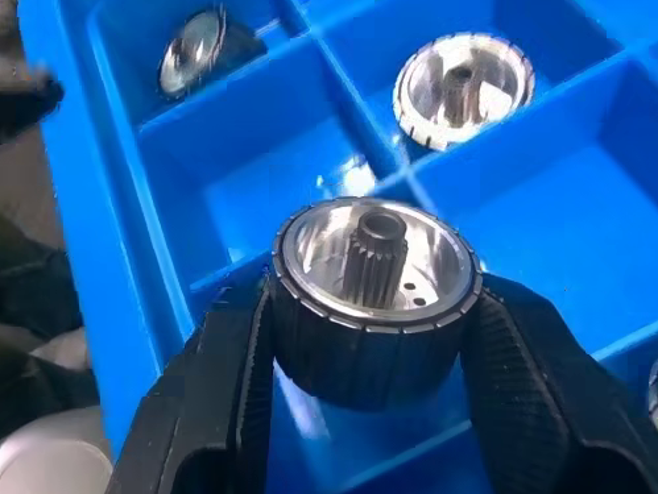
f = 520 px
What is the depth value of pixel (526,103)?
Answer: About 14.4 cm from the camera.
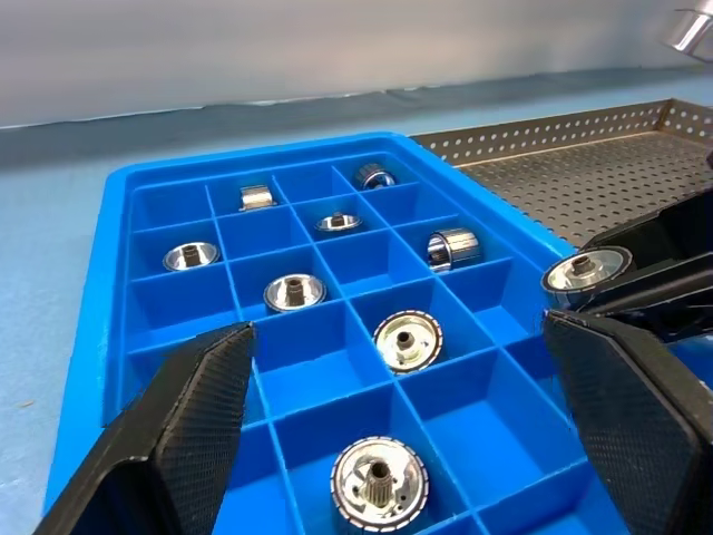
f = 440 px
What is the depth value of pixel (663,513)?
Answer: About 6.4 cm from the camera.
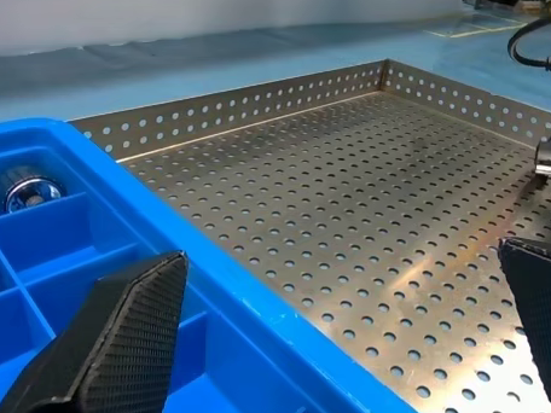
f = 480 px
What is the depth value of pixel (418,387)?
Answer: About 23.3 cm from the camera.
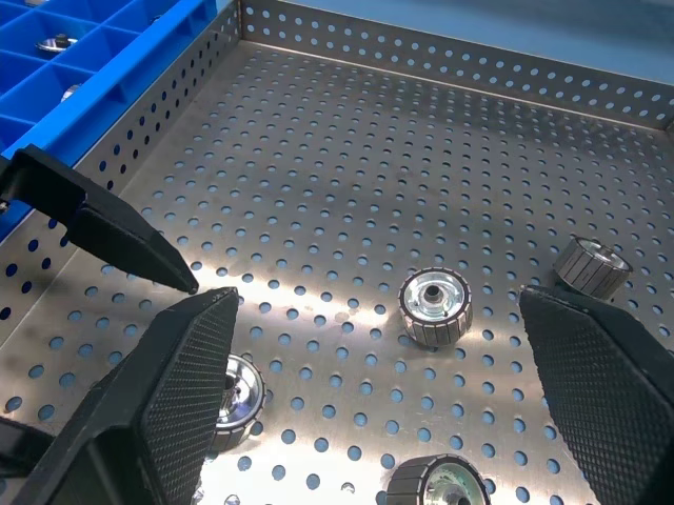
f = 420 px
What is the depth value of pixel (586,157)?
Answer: About 38.6 cm from the camera.
